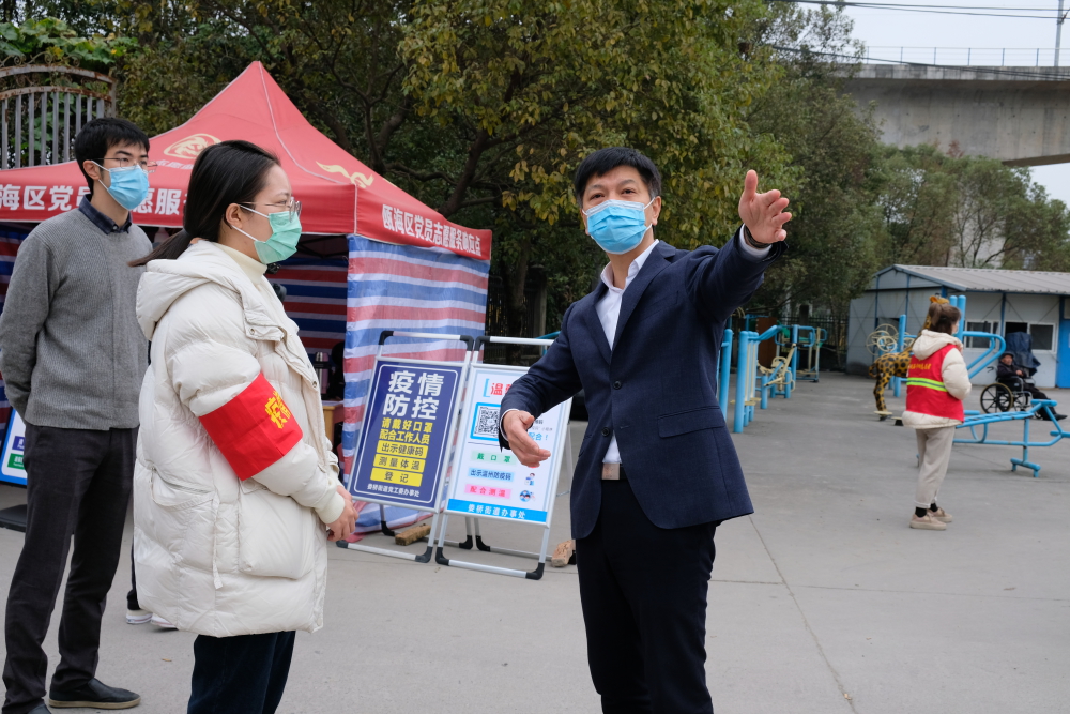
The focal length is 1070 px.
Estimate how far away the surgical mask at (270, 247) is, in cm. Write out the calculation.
Edges: (231, 226), (301, 226)
True size ≈ 13.8 cm
Size in the image = 301 - 231 = 70 px
Distance from the camera = focal length · true size / size in the image = 1070 · 13.8 / 70 = 210.9 cm
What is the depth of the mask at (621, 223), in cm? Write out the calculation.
Edges: (587, 227), (650, 227)
True size ≈ 14.1 cm
Size in the image = 650 - 587 = 63 px
Distance from the camera = focal length · true size / size in the image = 1070 · 14.1 / 63 = 239.5 cm
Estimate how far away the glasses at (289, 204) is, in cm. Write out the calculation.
Edges: (264, 204), (299, 216)
True size ≈ 7.4 cm
Size in the image = √((299 - 264)² + (216 - 204)²) = 37 px
Distance from the camera = focal length · true size / size in the image = 1070 · 7.4 / 37 = 214.0 cm
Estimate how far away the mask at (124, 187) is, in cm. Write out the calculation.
Edges: (129, 165), (129, 210)
True size ≈ 12.3 cm
Size in the image = 210 - 165 = 45 px
Distance from the camera = focal length · true size / size in the image = 1070 · 12.3 / 45 = 292.5 cm
